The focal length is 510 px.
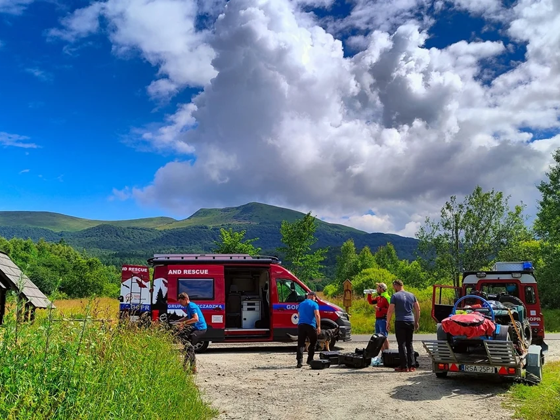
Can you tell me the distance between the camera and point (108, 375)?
4794 mm

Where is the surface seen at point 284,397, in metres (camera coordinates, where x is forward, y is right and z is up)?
(8.52, 0.07, -3.15)

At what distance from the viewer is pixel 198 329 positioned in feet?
33.7

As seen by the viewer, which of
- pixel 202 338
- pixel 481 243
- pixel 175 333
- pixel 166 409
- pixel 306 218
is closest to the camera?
pixel 166 409

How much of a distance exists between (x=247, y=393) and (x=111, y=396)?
15.2 ft

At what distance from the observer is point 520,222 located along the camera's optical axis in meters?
34.3

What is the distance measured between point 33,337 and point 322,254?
39.6 metres

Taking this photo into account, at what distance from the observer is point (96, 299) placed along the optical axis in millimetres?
6974

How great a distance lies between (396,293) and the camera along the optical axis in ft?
38.3

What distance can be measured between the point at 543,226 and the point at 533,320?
96.4 feet

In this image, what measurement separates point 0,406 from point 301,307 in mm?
9540

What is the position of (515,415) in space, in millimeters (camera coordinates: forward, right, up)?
(7373, 3303, -2906)

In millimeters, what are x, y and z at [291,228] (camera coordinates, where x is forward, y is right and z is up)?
(42392, 886, -1515)

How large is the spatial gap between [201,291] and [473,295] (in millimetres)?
8012

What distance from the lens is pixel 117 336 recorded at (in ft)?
20.8

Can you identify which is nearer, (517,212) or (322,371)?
(322,371)

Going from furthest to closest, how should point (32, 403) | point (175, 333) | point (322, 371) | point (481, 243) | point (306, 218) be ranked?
point (306, 218) > point (481, 243) > point (322, 371) > point (175, 333) > point (32, 403)

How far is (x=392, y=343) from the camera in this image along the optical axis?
54.5 feet

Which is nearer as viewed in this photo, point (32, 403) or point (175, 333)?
point (32, 403)

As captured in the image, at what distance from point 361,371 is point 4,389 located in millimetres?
8893

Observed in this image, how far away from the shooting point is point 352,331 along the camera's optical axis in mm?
22542

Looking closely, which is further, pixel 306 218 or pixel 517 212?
pixel 306 218

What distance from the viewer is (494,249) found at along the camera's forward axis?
3421 centimetres
